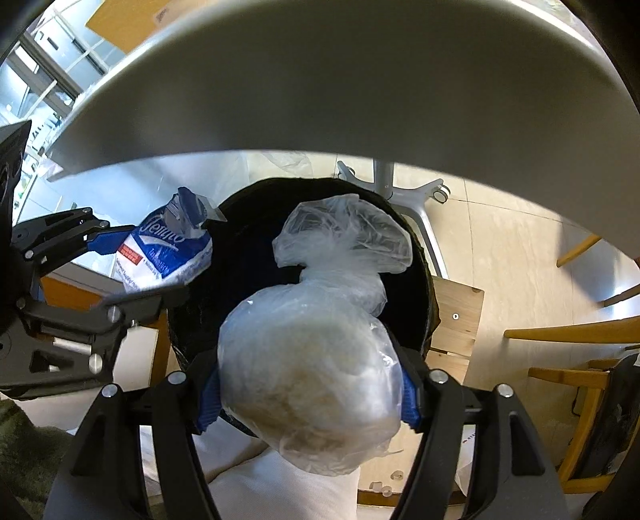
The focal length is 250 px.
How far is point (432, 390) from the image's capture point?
70mm

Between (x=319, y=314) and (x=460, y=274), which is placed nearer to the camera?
(x=319, y=314)

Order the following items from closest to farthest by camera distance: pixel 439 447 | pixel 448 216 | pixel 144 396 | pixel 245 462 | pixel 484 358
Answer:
pixel 439 447
pixel 144 396
pixel 245 462
pixel 484 358
pixel 448 216

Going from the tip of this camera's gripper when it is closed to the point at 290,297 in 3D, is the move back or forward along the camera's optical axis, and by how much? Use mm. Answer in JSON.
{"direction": "back", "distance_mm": 29}

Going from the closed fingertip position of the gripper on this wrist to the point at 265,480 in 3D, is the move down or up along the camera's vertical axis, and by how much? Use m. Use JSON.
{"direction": "down", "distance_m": 0.197}

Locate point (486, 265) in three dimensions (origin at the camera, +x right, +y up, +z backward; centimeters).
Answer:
(66.3, 1.9, -75.9)

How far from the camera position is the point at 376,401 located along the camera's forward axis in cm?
7.4

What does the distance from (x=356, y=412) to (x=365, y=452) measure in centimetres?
2.3

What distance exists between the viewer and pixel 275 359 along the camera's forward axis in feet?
0.27

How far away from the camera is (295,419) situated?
75mm

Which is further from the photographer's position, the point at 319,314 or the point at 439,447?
the point at 319,314

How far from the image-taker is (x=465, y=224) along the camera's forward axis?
82.1cm

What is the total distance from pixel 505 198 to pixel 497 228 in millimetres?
175

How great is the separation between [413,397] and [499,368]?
911 millimetres

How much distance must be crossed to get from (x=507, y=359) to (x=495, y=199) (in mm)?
659

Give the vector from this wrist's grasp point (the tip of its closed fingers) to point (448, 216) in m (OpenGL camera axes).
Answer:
(0.541, 0.249, -0.716)

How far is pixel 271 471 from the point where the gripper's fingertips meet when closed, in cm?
22.4

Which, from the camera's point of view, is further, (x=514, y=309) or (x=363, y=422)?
(x=514, y=309)

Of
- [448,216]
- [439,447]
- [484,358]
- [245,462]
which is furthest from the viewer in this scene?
[448,216]

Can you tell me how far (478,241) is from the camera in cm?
79.1

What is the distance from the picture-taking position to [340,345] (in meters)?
0.08

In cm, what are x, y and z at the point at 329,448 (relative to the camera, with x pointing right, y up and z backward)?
(0.7, -6.5, -7.4)

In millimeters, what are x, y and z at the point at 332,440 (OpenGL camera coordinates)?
(8, -61, -73)

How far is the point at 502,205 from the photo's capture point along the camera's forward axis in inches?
31.49

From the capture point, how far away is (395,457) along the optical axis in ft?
1.92

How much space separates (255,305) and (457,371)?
388 millimetres

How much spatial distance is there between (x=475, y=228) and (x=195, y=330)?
3.249 ft
